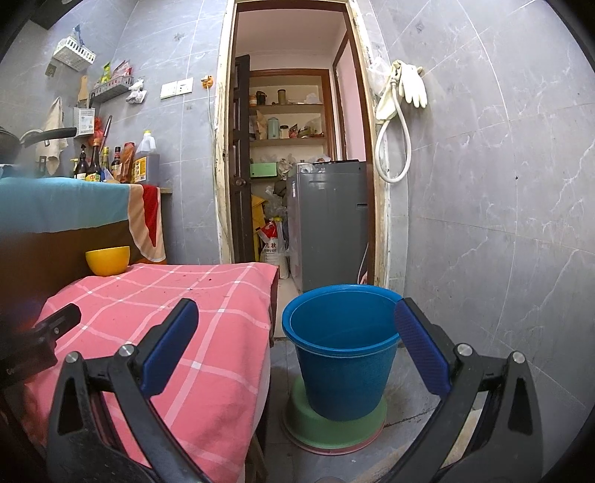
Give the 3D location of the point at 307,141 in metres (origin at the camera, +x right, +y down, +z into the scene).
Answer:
(0.144, -0.957, 2.168)

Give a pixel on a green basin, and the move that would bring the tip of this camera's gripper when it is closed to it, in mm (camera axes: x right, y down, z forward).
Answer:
(335,427), offset (99, 424, 268)

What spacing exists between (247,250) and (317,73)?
192.6cm

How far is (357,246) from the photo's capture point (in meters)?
1.36

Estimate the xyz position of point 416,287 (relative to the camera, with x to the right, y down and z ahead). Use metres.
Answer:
(0.545, 0.227, 0.891)

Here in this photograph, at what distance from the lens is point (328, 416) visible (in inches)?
16.00

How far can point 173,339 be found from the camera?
8.0 centimetres

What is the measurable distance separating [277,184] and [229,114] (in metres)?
0.95

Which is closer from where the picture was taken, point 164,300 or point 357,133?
point 164,300

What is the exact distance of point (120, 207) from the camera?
1.758ft

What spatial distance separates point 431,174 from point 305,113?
1800 millimetres

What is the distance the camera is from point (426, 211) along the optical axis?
80.4 centimetres

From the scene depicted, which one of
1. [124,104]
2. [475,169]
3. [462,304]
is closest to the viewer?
[475,169]

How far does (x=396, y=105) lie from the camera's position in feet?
2.42

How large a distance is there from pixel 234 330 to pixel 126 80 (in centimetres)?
126.9

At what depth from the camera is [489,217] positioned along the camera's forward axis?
1.521 ft

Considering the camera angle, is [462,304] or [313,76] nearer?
[462,304]

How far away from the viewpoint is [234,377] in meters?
0.20
